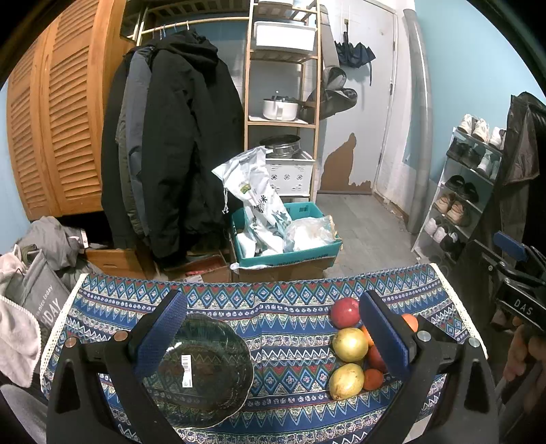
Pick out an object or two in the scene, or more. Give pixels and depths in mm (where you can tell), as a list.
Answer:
- dark green glass plate (205, 372)
- fruit (350, 344): 334 mm

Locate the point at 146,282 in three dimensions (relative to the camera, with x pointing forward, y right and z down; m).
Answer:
(0.465, -0.326, 0.135)

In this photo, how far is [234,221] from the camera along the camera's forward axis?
767mm

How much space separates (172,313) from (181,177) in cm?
55.3

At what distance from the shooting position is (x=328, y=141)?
5.174 ft

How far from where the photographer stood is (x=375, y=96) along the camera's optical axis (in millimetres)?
1357

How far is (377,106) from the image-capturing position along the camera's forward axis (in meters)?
1.41

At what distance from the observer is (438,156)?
3.560 feet

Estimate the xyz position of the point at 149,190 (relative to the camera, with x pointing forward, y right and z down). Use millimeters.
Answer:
(518, -349, -115)

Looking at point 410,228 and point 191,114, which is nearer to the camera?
point 191,114

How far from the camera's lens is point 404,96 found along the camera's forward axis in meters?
1.24

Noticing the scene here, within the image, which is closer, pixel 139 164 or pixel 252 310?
pixel 252 310

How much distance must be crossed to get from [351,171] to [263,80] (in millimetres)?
1207

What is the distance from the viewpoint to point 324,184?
181.0 centimetres

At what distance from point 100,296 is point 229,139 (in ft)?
2.19

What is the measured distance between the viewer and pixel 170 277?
848 millimetres

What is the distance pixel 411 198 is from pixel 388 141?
55.9cm

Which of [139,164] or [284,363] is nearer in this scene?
[284,363]
